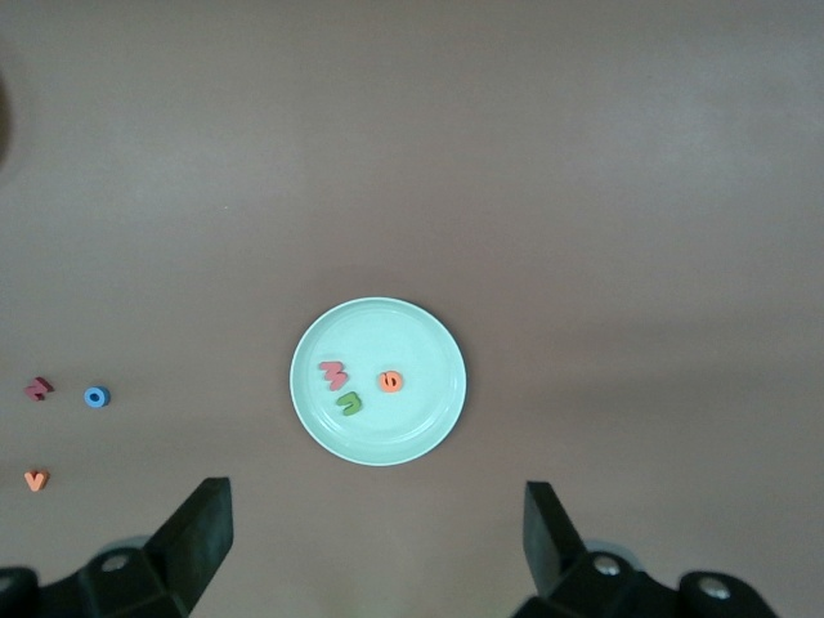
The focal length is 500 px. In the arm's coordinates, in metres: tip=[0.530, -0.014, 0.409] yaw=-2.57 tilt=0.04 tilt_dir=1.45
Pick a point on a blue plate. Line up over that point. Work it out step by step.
Blue plate: at (376, 425)
Spot straight below the gripper: (411, 312)
Error right in the picture ≈ -0.043 m
Error up in the picture ≈ -0.135 m
Picture right, in the arm's axes = (cos(yaw), sin(yaw)) = (cos(-2.57), sin(-2.57)) = (-0.841, -0.541)
Picture up, in the arm's axes = (-sin(yaw), cos(yaw)) = (0.541, -0.841)
Move = error right · picture right + error up · picture up = -0.043 · (-0.841, -0.541) + (-0.135) · (0.541, -0.841) = (-0.037, 0.137) m
Goal = tip + move = (0.530, -0.014) + (-0.037, 0.137) = (0.493, 0.123) m
Length of the move = √((-0.037)² + 0.137²) = 0.142 m
Lined up before moving (within 0.02 m)? 0.142 ≥ 0.02, so no
